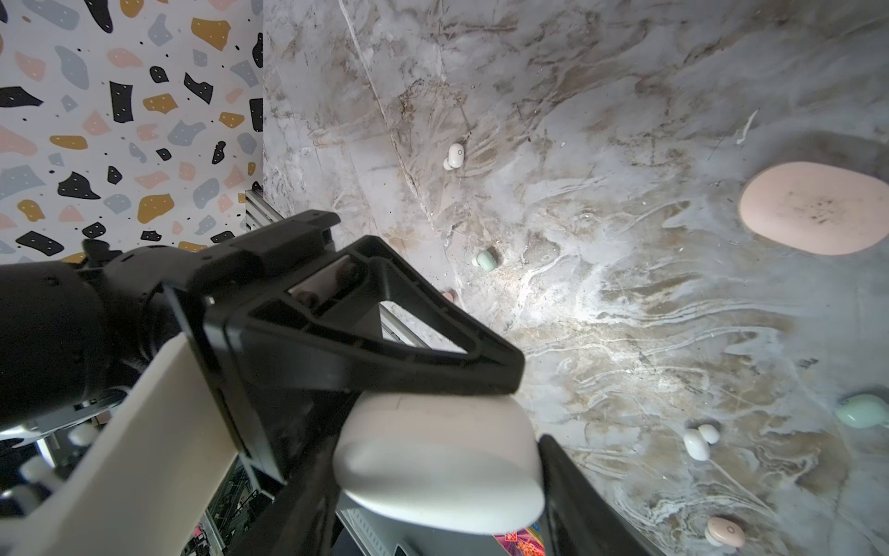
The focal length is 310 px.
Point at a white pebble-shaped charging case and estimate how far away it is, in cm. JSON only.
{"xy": [438, 462], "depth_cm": 8.0}
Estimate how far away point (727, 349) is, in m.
0.22
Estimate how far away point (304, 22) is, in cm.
42.4
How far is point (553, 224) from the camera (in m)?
0.28
